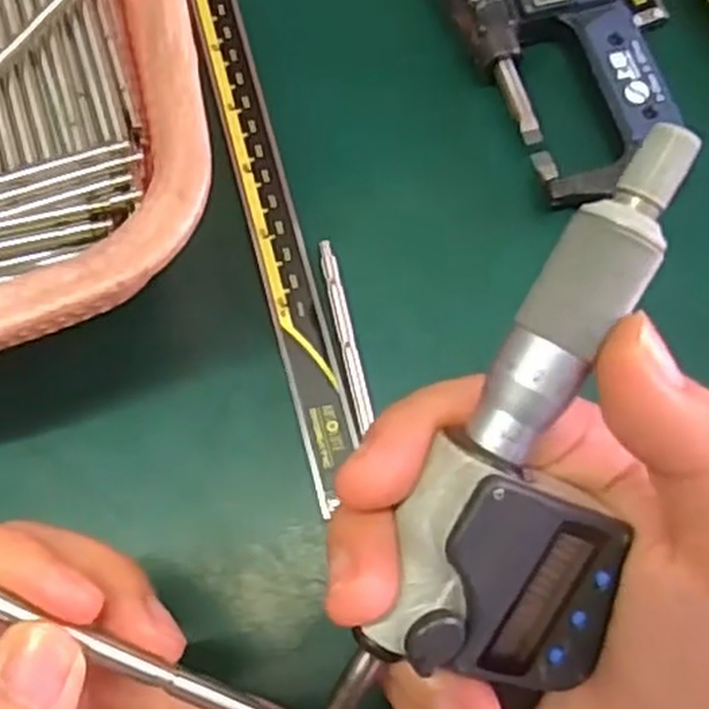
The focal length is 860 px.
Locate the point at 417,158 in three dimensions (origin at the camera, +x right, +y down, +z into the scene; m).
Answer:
(0.021, -0.069, 0.307)

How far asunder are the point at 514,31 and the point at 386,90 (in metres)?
0.05

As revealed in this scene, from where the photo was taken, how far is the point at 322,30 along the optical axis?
0.32m

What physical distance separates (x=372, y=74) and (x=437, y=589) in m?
0.20

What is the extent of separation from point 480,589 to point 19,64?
23.5 centimetres

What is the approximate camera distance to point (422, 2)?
0.32 meters

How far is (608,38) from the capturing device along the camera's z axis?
30.4cm

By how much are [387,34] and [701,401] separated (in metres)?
0.21

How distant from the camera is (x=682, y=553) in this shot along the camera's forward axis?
170 mm

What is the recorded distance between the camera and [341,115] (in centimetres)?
31.1

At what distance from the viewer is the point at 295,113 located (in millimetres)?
310

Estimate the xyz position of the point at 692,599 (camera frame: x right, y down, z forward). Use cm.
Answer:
(6.4, 4.7, 16.8)

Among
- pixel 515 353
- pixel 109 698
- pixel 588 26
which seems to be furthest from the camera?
pixel 588 26

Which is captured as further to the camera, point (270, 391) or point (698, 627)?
point (270, 391)

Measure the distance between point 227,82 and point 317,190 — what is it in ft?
0.16

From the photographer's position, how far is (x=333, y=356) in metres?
0.28

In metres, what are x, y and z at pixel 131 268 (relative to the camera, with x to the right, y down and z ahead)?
(-0.056, -0.021, 0.212)

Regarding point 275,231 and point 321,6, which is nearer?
point 275,231

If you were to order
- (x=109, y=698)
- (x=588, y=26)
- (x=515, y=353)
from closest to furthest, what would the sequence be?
(x=515, y=353) < (x=109, y=698) < (x=588, y=26)

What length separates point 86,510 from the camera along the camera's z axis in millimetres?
269

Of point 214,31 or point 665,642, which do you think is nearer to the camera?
point 665,642

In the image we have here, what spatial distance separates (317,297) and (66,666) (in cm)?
14.9

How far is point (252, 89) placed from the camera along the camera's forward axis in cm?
30.5
